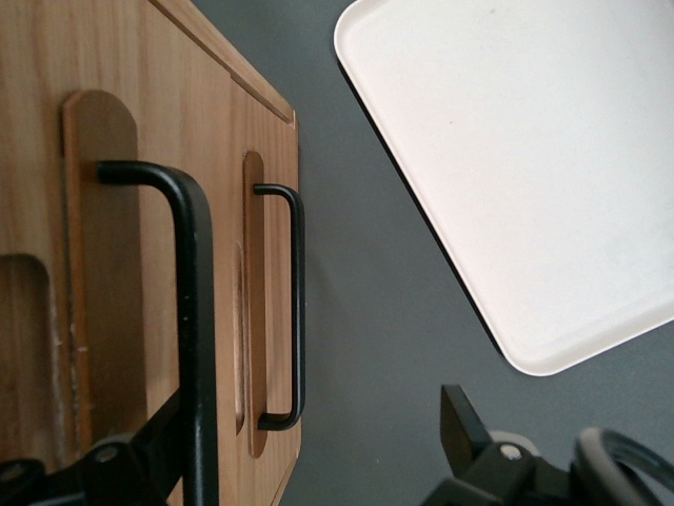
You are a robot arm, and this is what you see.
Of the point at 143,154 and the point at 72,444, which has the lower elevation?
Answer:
the point at 143,154
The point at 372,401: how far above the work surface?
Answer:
0.0cm
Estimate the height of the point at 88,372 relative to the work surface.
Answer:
28.6cm
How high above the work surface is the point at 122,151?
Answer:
26.4cm
